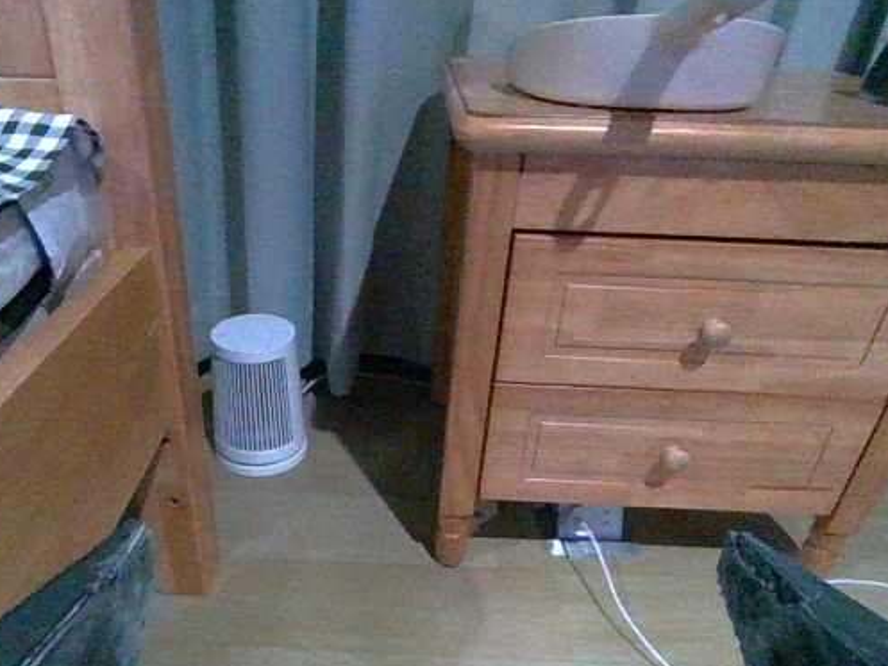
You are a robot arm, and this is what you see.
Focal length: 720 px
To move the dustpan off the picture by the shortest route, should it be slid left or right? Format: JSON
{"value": "right"}
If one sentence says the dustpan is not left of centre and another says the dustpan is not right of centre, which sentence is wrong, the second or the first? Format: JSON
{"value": "the second"}
